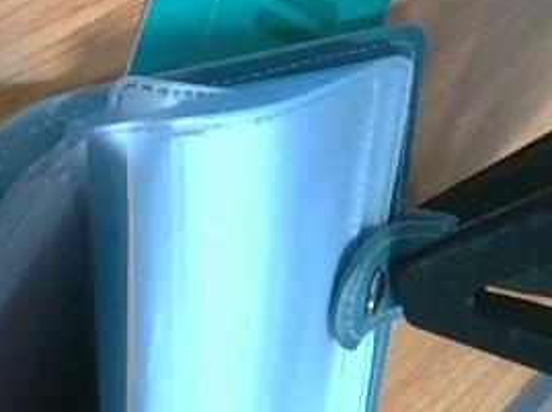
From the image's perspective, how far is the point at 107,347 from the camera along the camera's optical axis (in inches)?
4.20

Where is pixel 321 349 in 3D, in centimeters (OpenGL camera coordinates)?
(0.8, -2.7, -15.6)

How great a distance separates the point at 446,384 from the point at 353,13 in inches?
4.57

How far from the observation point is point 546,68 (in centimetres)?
21.1

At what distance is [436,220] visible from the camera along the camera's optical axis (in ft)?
0.565

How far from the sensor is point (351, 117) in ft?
0.459

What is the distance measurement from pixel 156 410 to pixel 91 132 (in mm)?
46

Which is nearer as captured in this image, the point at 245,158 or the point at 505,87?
the point at 245,158

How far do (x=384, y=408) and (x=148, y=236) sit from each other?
114 millimetres

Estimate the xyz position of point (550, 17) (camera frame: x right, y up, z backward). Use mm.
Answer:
(63, 44, -204)

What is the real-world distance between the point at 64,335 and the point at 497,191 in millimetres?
104

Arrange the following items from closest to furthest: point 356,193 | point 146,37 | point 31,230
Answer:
point 31,230 → point 146,37 → point 356,193

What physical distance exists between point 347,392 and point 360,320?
0.83 inches

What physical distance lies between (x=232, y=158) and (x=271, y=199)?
0.014 meters

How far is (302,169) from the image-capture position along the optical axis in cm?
13.2

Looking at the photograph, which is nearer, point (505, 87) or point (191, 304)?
point (191, 304)

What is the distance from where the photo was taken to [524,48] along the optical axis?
7.85 inches

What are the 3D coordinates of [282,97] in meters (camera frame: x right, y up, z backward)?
(0.001, 0.016, -0.122)

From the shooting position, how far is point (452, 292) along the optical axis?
0.160 meters

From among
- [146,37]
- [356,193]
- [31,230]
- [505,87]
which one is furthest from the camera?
[505,87]

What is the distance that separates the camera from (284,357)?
0.146m

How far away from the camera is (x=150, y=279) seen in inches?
4.31
